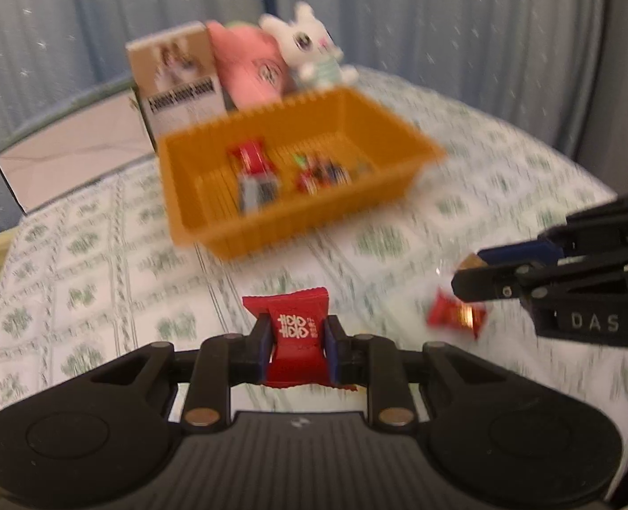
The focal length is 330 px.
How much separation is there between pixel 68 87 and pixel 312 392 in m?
0.869

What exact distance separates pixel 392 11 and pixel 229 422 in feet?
3.121

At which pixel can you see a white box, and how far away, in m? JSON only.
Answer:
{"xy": [69, 156], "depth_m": 0.397}

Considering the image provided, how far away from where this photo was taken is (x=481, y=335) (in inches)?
9.16

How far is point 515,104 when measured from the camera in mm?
961

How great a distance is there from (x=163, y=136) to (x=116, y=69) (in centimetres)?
52.4

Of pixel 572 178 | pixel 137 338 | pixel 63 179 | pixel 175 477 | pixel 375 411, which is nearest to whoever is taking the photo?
pixel 175 477

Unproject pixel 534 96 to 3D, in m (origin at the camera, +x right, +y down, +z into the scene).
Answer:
(0.803, -0.557, 0.898)

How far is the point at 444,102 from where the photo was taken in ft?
1.718

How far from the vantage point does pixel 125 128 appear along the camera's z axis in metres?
0.423

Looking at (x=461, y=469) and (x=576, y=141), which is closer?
(x=461, y=469)

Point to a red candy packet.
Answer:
(295, 334)

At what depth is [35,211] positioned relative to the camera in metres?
0.406

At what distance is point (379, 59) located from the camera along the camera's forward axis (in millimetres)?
790

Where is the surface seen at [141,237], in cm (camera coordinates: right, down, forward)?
(-19.5, -1.9, 34.0)

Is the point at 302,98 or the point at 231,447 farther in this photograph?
the point at 302,98

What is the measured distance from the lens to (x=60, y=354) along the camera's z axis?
23.6 cm

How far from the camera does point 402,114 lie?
497mm

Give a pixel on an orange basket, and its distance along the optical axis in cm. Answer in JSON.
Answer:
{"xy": [203, 147], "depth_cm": 38.2}

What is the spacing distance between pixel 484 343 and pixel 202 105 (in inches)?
20.21
